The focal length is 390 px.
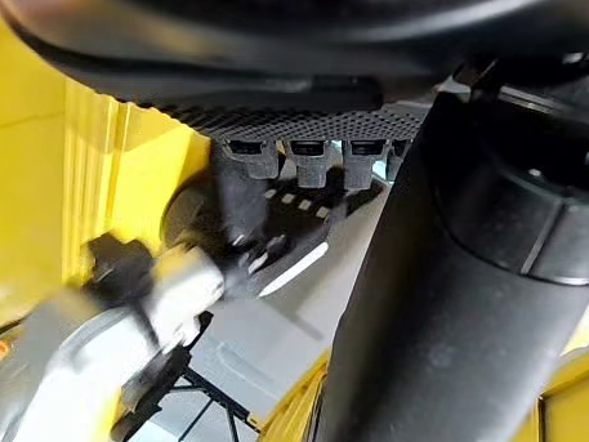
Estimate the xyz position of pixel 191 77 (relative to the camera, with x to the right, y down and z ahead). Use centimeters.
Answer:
(-1.6, -2.2, 6.3)

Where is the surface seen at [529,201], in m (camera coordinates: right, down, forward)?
(0.031, -0.002, 0.048)

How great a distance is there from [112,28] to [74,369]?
28.7 centimetres

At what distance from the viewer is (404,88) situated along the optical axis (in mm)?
59

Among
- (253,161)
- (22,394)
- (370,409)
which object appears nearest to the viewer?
(370,409)

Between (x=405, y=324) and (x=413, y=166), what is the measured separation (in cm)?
2.6

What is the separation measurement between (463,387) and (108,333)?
0.280 meters

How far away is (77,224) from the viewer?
0.463m

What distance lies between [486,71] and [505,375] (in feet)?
0.158

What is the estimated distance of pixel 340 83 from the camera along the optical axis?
0.060m

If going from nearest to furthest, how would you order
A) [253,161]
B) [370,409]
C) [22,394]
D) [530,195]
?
[530,195] → [370,409] → [253,161] → [22,394]

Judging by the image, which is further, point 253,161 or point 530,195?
point 253,161

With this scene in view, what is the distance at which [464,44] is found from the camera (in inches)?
1.89

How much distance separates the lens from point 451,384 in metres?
0.064

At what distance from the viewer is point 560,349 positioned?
0.059 meters

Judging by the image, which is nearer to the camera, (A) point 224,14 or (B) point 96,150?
(A) point 224,14

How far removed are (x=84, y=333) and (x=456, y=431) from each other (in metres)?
0.279

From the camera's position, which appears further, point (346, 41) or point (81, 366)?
point (81, 366)

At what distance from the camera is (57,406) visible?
283mm

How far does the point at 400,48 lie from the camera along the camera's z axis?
0.050m

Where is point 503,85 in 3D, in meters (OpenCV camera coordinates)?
(0.030, -0.019, 0.052)

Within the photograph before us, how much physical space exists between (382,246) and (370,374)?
24 mm

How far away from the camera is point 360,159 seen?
11.6 cm
